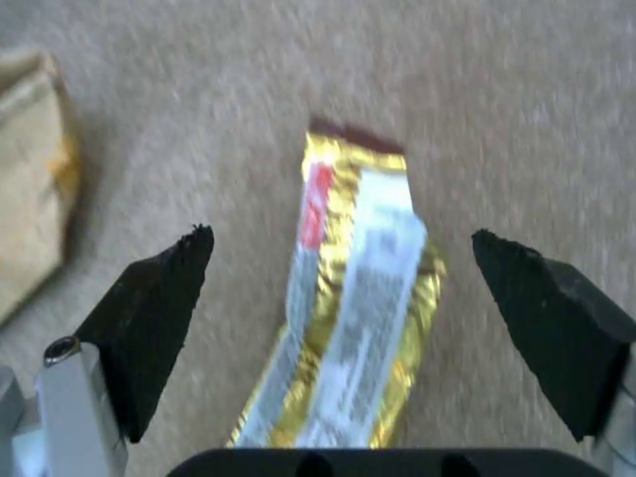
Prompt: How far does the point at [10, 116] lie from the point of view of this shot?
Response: approx. 19 centimeters

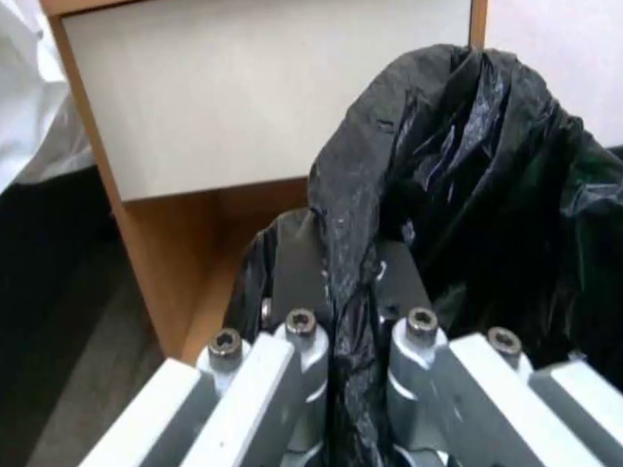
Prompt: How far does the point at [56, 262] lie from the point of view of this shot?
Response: approx. 45 centimeters

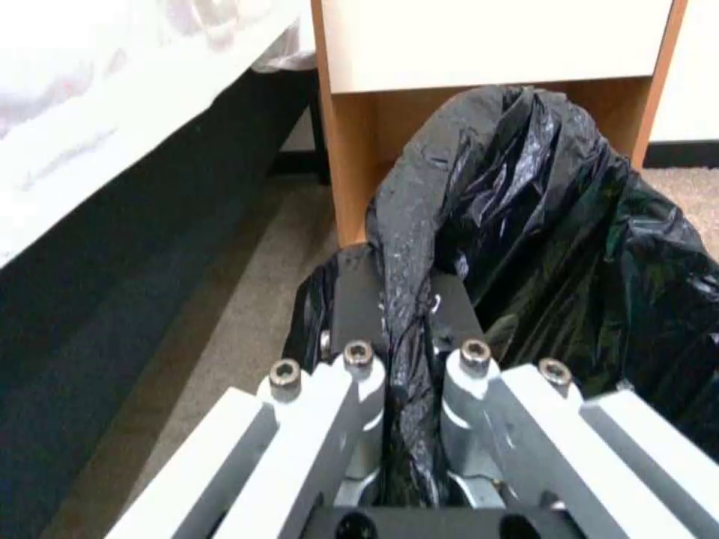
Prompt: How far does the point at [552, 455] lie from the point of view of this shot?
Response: approx. 7 centimeters

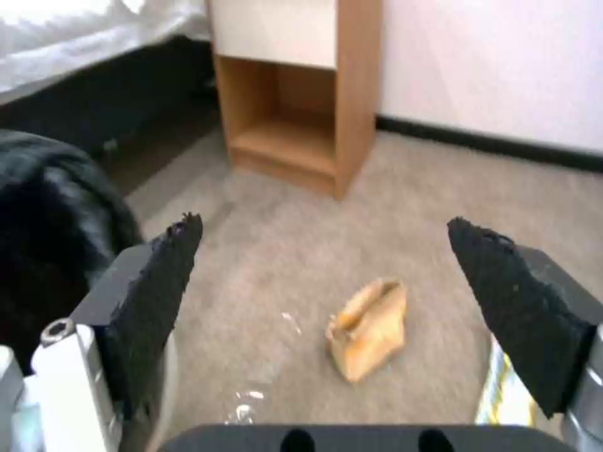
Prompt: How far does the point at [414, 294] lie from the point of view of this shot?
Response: approx. 66 centimeters

